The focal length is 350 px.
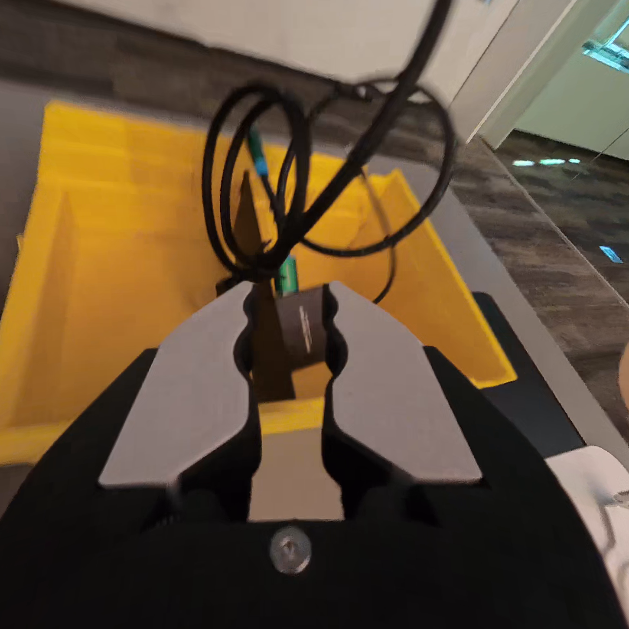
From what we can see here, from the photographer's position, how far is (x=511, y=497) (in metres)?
0.064

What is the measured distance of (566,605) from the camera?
0.051m

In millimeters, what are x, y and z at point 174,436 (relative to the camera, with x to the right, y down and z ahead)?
(-29, 25, 70)

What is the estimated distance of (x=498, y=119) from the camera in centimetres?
304.5

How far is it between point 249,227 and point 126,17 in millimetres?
2566

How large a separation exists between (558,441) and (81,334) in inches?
17.09

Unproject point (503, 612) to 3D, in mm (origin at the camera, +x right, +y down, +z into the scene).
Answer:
(23, 38, 47)

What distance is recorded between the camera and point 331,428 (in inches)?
2.91

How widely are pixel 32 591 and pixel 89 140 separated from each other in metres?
0.272

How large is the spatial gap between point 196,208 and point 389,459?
28.5 cm

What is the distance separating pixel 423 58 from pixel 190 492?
14.0 cm

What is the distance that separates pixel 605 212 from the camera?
3.193 m

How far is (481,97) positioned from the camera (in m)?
2.815

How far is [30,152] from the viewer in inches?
12.28

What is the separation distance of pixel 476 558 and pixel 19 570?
0.066 meters

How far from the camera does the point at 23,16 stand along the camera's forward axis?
5.430ft

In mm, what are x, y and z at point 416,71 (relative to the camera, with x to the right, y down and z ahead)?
(33, -81, 116)

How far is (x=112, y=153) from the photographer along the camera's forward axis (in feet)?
0.795
